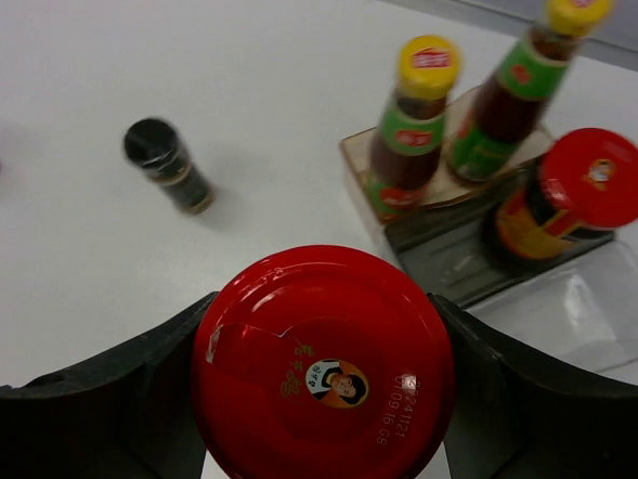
Quick one: the jar near (323, 375) or the tray near (588, 310), which is farther out from the camera?
Answer:
That would be the tray.
Depth reading at the point at (633, 272) (cm)?
Answer:
It's 36.6 cm away.
Check whether the point at (511, 318) lies at a greater depth than the point at (349, 312). Write 1 for yes and 0 for no.
Answer:
1
Compute the depth of the point at (499, 8) in camera coordinates. (Unit: cm)
Answer:
Somewhere near 46.3 cm.
Which one's nearer, the point at (276, 468) or the point at (51, 290)?
Answer:
That would be the point at (276, 468).
From this vantage point, how far off is the point at (628, 15) (cm)?
Answer:
That's 41.8 cm.
